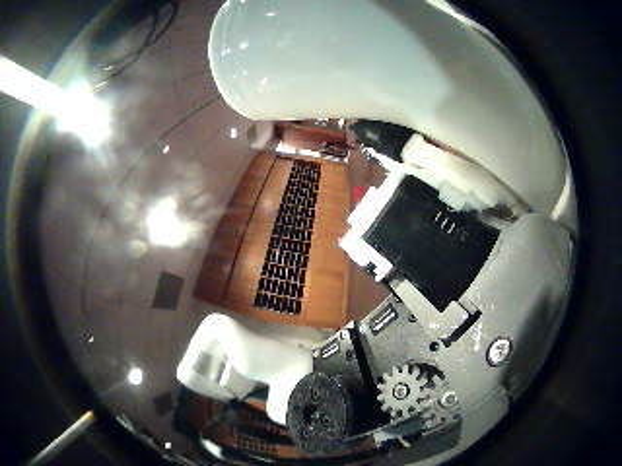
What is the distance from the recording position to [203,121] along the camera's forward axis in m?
1.663

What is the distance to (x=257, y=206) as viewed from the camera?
3233 mm

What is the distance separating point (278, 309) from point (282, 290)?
1.223 feet

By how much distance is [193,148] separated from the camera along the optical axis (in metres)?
1.716

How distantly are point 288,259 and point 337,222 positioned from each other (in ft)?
4.513

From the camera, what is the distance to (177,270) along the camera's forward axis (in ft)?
6.255

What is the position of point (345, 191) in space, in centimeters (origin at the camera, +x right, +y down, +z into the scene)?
(90.0, -100.0, 379.0)

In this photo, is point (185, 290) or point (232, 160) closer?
point (185, 290)

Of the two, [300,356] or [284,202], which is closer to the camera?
[300,356]

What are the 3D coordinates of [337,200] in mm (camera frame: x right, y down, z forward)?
(659, -705, 3629)

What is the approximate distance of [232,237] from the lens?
2.850 meters

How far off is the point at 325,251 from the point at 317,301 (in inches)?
40.45

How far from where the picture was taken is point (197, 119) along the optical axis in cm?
153.4

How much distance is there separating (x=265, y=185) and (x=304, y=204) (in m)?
1.087

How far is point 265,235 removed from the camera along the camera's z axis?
117.88 inches

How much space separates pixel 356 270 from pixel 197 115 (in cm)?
375.6

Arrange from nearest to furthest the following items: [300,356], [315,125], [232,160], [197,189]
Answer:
[300,356] → [197,189] → [232,160] → [315,125]

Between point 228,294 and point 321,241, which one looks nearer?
point 228,294

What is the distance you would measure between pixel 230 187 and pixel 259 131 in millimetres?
1826

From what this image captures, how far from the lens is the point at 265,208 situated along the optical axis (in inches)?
127.49

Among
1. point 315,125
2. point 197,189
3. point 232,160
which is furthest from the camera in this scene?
point 315,125

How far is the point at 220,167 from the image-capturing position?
8.366 ft

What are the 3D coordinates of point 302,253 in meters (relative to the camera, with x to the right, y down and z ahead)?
(-0.170, 0.490, 3.005)
